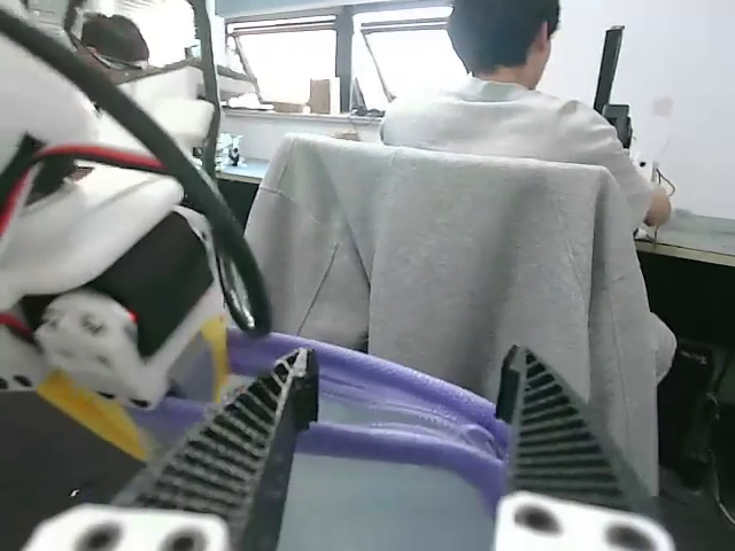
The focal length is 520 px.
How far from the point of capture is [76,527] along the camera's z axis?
2.82 inches

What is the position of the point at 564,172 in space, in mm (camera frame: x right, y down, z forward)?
(195, -94, 500)

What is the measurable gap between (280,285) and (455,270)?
0.700 ft

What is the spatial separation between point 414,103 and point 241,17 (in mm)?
2212

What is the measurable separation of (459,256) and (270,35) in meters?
2.287

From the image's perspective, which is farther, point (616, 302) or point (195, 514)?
point (616, 302)

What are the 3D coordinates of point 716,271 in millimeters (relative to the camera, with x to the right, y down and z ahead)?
(742, 2, 1090)

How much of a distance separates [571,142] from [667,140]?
1.199 meters

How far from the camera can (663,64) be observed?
1.548 meters

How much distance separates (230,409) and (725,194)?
1.753m

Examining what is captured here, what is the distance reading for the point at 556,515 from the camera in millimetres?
74

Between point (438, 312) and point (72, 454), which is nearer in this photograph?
point (72, 454)

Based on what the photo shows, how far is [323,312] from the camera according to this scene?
0.621m

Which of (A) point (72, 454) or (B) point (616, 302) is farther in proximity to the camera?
(B) point (616, 302)

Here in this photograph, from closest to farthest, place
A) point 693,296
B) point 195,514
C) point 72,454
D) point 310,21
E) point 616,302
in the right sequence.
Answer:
point 195,514 → point 72,454 → point 616,302 → point 693,296 → point 310,21

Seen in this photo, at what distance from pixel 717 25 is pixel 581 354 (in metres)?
1.447

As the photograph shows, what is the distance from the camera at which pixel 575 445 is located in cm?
9.0

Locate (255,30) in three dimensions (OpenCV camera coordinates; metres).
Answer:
(-0.510, -1.154, 2.507)

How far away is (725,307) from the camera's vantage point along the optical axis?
1114mm

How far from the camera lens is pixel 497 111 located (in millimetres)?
637

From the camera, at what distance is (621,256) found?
515 millimetres

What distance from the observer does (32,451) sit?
1.287 feet

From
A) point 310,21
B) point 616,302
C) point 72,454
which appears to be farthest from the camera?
point 310,21
